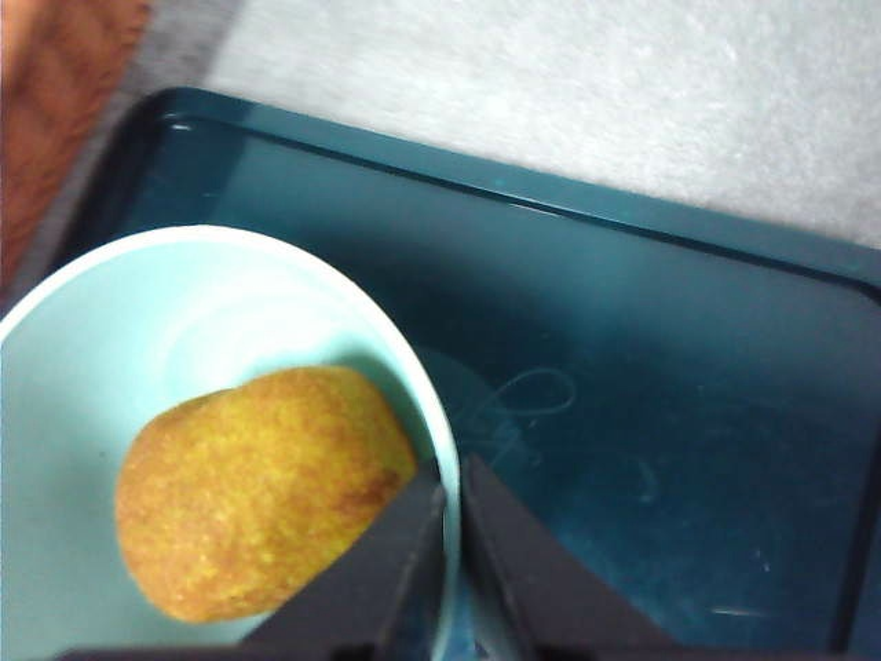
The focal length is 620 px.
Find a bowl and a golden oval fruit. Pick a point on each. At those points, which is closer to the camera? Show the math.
Bowl: pixel (83, 358), depth ≈ 15.4 cm
Golden oval fruit: pixel (255, 488), depth ≈ 12.9 cm
Comparison: 12.9 < 15.4
Closer: golden oval fruit
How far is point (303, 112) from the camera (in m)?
0.215
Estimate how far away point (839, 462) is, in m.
0.157
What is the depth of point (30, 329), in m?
0.141
